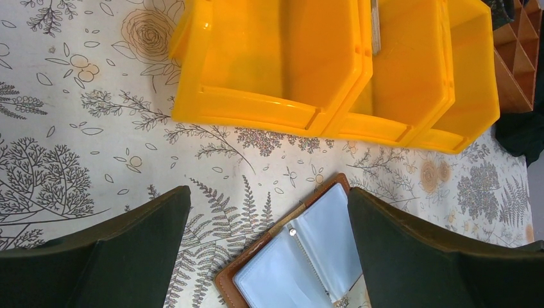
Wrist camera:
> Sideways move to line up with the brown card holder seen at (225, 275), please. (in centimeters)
Left by 3.4 centimeters.
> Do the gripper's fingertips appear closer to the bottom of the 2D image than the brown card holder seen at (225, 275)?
No.
